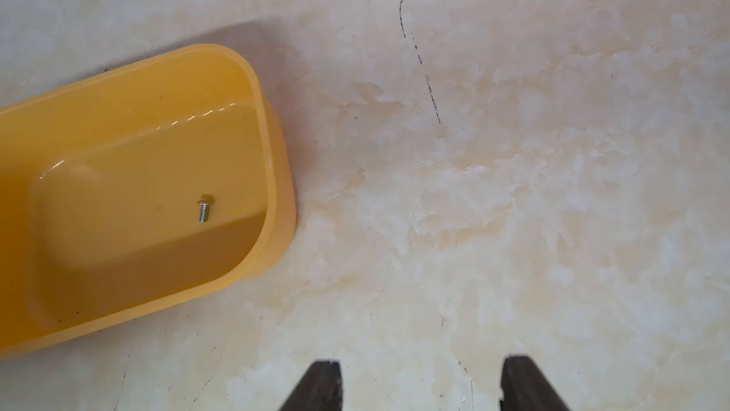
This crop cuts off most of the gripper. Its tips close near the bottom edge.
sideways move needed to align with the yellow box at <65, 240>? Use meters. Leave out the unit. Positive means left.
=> 0.29
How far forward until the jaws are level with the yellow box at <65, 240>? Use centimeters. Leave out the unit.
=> 20
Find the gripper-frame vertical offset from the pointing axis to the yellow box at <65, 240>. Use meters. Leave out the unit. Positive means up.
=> -0.11
